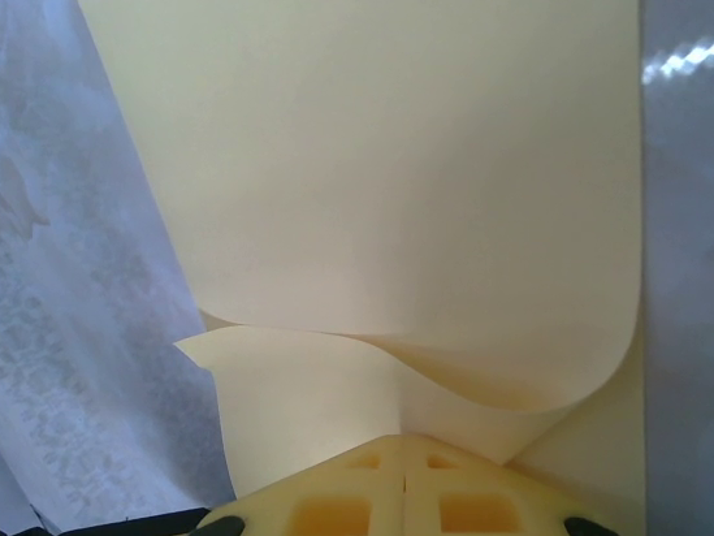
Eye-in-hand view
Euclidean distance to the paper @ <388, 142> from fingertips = 6 centimetres
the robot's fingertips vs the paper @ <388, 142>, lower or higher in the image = lower
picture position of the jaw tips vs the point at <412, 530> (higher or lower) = higher
